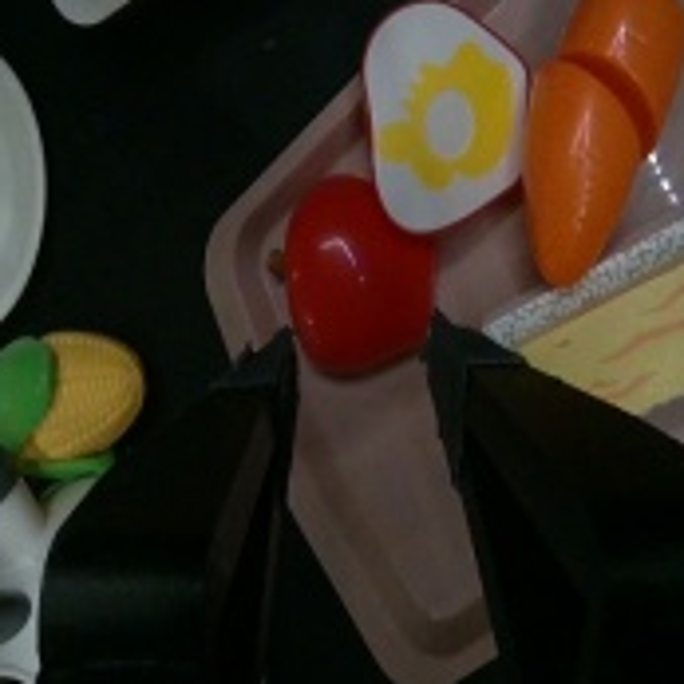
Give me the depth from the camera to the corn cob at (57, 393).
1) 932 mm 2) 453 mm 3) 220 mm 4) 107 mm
3) 220 mm
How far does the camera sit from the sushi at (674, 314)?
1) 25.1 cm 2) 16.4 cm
2) 16.4 cm
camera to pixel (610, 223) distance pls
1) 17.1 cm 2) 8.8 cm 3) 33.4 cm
1) 17.1 cm
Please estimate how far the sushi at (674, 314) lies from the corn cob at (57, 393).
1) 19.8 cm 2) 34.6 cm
1) 19.8 cm
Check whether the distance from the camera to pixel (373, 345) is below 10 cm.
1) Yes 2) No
2) No
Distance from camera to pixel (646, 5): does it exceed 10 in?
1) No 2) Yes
1) No
